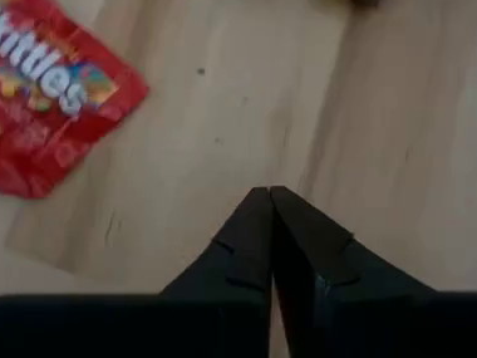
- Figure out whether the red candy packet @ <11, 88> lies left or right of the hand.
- left
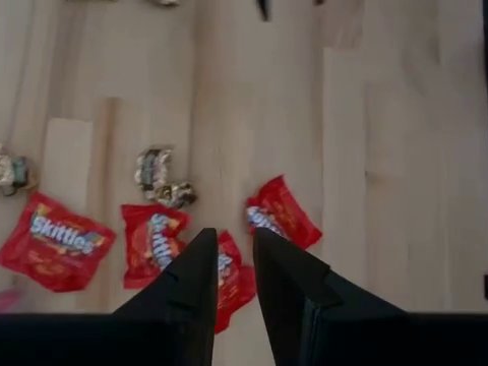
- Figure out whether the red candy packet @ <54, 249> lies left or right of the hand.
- left
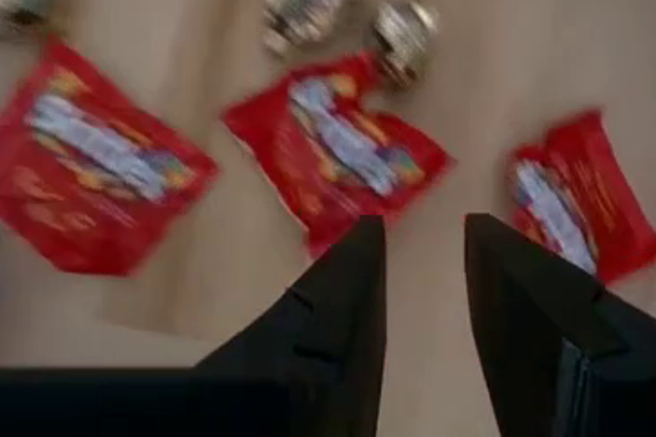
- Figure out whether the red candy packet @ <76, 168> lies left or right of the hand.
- left
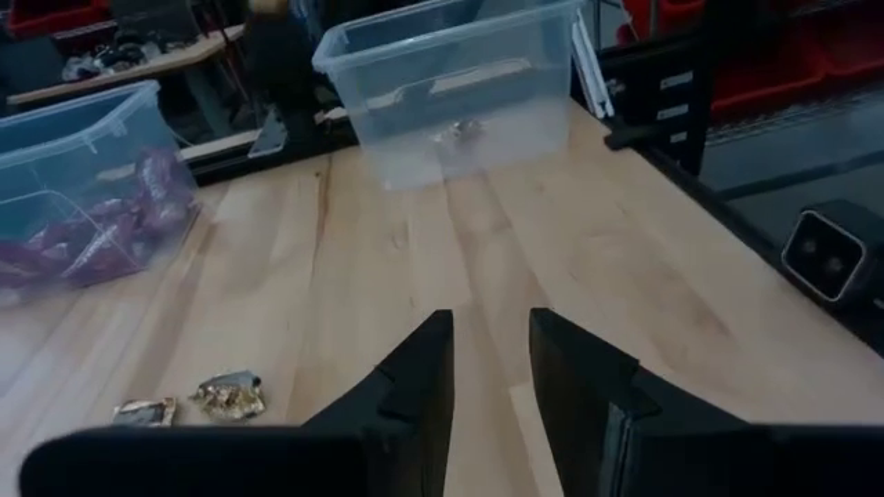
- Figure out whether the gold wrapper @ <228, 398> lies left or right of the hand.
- left
